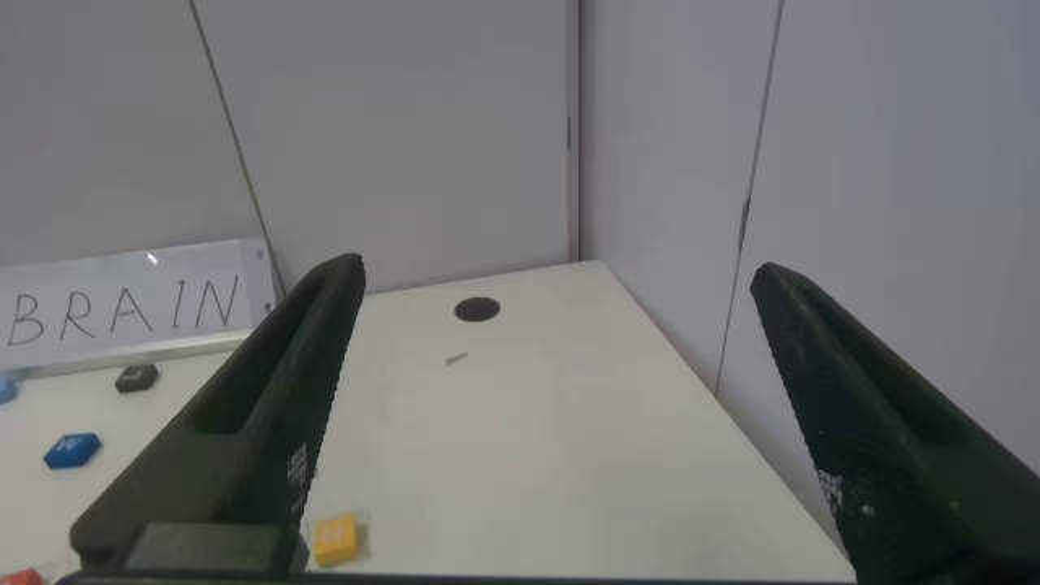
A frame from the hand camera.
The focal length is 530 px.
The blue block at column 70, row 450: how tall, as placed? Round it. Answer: 2 cm
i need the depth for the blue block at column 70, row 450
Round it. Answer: 48 cm
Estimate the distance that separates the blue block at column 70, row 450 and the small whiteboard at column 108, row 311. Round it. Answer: 20 cm
